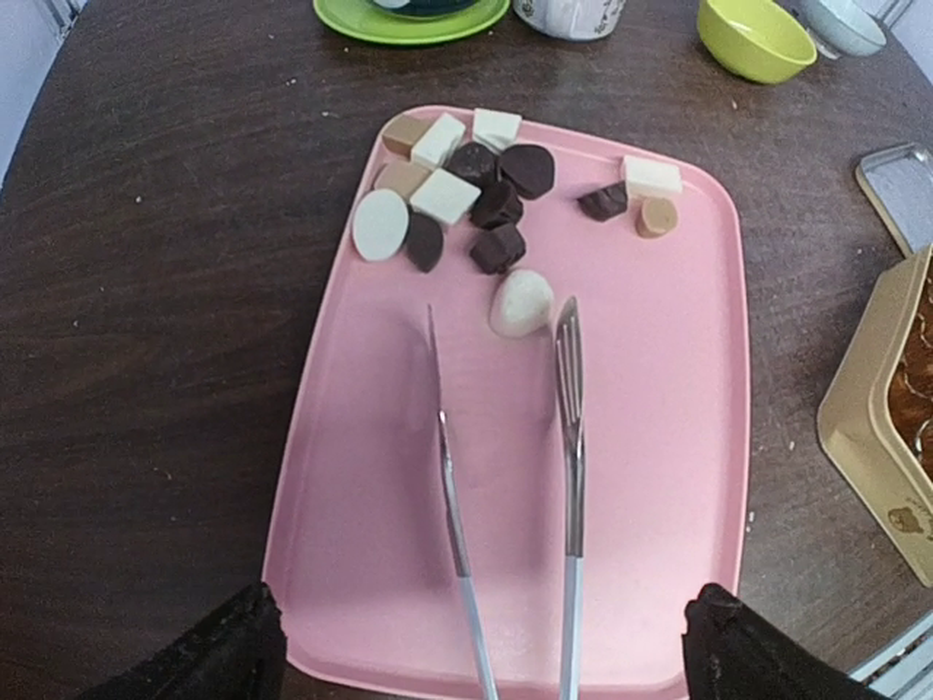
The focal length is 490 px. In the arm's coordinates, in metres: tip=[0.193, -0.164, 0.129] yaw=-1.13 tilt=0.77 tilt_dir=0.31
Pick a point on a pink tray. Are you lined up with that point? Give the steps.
Pink tray: pixel (357, 572)
Spot straight below the gripper: (450, 569)
Gap right in the image ~ -0.041 m
Gap up in the image ~ -0.003 m
Image right, in the arm's axes = (cos(yaw), sin(yaw)) = (cos(-1.13), sin(-1.13)) = (0.427, -0.904)
Image up, in the arm's axes = (-sin(yaw), cos(yaw)) = (0.904, 0.427)
Move = gap right * image right + gap up * image up = -0.041 * (0.427, -0.904) + (-0.003) * (0.904, 0.427) = (-0.020, 0.036) m
Goal = tip + move = (0.193, -0.164) + (-0.020, 0.036) = (0.173, -0.128) m
Distance to move = sqrt((-0.020)**2 + 0.036**2) = 0.041 m
Lined up (within 0.02 m)? 0.041 >= 0.02, so no
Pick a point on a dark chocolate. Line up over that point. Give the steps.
Dark chocolate: pixel (497, 248)
Spot straight below the gripper: (450, 569)
Gap right in the image ~ 0.017 m
Gap up in the image ~ 0.147 m
Image right, in the arm's axes = (cos(yaw), sin(yaw)) = (cos(-1.13), sin(-1.13)) = (0.427, -0.904)
Image up, in the arm's axes = (-sin(yaw), cos(yaw)) = (0.904, 0.427)
Move = gap right * image right + gap up * image up = 0.017 * (0.427, -0.904) + 0.147 * (0.904, 0.427) = (0.140, 0.047) m
Goal = tip + move = (0.193, -0.164) + (0.140, 0.047) = (0.333, -0.117) m
Distance to move = sqrt(0.140**2 + 0.047**2) = 0.148 m
Lined up before the move (within 0.02 m)? 0.148 >= 0.02, so no
